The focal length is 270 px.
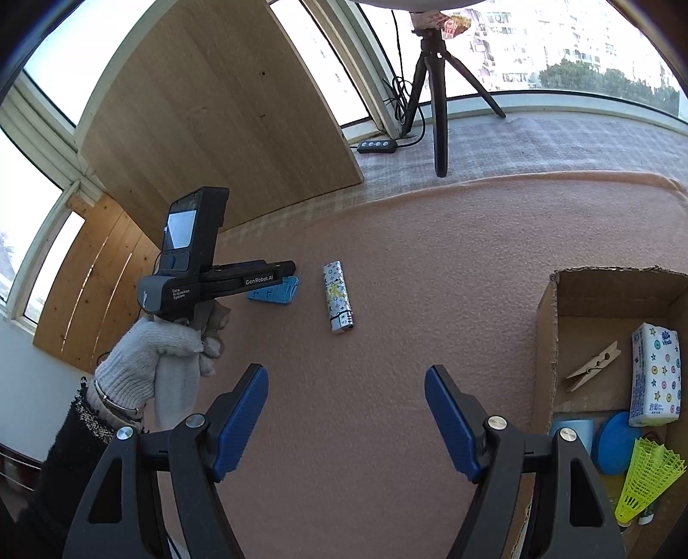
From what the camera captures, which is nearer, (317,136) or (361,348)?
(361,348)

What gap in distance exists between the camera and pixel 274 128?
11.77 inches

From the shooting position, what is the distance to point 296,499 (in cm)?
19.8

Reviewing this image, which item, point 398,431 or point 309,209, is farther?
point 309,209

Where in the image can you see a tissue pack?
(655, 374)

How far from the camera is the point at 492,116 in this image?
1.009ft

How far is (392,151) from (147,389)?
0.444 meters

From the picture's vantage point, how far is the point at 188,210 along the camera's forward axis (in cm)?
21.2

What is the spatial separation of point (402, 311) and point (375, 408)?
3.57 inches

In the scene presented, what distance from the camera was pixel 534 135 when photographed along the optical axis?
10.12 inches

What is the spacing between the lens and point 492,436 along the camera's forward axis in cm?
6.4

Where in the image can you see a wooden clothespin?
(595, 366)

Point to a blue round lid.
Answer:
(615, 443)

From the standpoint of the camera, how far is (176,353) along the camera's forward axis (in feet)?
0.670

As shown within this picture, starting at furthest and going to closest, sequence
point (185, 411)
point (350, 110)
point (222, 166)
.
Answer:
1. point (350, 110)
2. point (222, 166)
3. point (185, 411)

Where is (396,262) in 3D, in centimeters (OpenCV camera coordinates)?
(5.3, -3.7, 26.7)

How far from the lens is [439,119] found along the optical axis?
252mm

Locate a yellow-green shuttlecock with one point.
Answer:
(649, 479)

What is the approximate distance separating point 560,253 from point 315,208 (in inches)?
12.74

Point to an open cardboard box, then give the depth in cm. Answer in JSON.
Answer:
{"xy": [546, 318], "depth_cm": 13.7}

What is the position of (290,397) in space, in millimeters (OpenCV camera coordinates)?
(-55, 100, 253)

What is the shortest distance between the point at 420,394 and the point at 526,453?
14.6 cm
